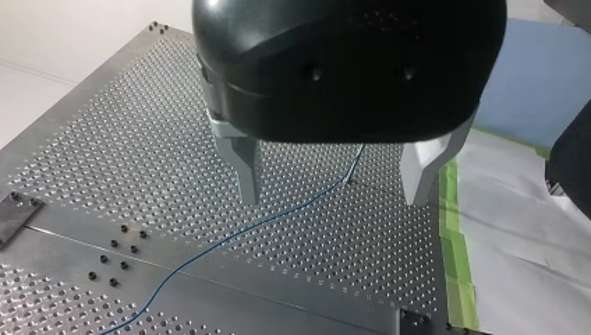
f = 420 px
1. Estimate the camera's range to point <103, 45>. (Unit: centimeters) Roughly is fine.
175
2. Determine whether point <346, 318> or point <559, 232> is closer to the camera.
point <346, 318>
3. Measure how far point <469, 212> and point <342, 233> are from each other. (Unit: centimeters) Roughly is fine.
31
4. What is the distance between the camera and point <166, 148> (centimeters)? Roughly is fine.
81
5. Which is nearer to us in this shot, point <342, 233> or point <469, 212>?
point <342, 233>
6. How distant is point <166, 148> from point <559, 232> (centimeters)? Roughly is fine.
86
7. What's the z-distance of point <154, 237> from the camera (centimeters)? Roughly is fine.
66
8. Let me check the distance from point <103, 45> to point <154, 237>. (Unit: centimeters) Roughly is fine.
139
